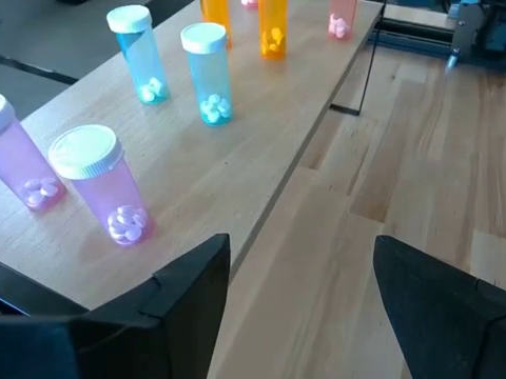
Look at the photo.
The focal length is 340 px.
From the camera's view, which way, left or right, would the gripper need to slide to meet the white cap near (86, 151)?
Left
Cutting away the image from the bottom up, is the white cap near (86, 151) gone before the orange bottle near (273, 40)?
Yes
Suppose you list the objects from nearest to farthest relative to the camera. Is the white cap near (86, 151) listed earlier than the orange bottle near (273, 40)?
Yes
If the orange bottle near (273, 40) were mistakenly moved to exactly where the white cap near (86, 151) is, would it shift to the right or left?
Left
